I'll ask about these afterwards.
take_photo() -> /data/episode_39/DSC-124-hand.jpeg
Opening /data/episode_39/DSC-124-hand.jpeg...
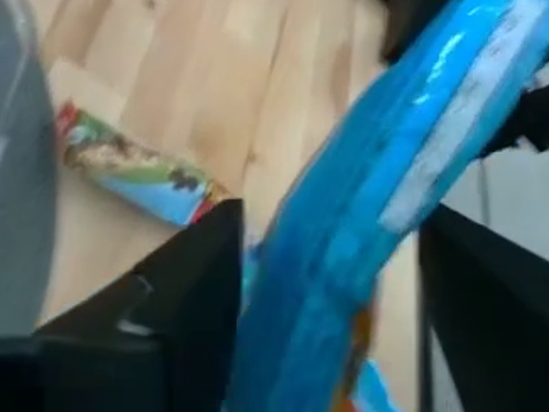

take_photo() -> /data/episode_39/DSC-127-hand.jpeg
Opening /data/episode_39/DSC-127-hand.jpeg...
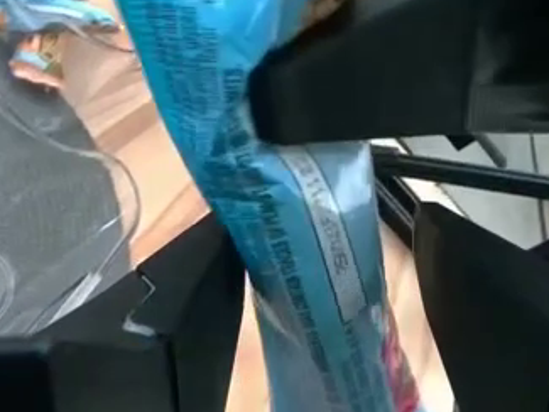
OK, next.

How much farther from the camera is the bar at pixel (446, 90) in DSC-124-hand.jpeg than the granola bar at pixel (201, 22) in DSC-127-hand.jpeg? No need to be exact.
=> 1in
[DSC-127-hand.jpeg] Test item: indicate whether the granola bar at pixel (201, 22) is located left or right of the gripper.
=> left
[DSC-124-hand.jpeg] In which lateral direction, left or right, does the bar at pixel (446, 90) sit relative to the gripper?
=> right
